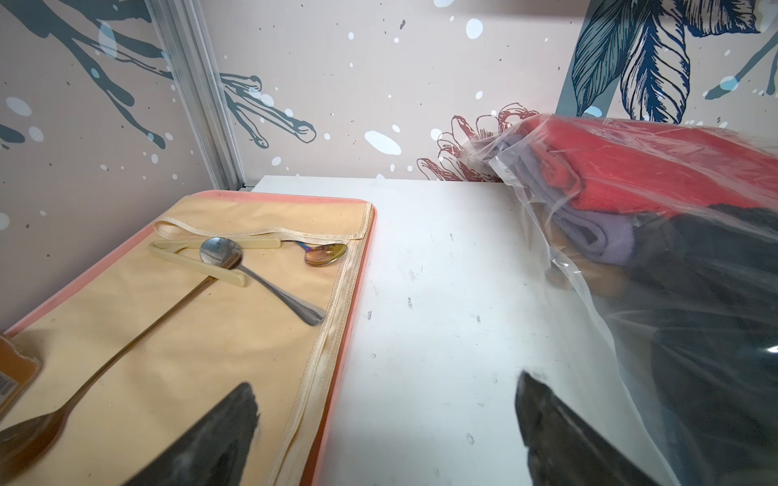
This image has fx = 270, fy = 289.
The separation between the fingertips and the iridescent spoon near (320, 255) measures 21.6 cm.
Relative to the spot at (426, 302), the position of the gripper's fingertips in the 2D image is lower.
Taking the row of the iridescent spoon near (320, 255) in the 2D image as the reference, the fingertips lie below it.
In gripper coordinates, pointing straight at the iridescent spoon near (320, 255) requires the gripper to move down.
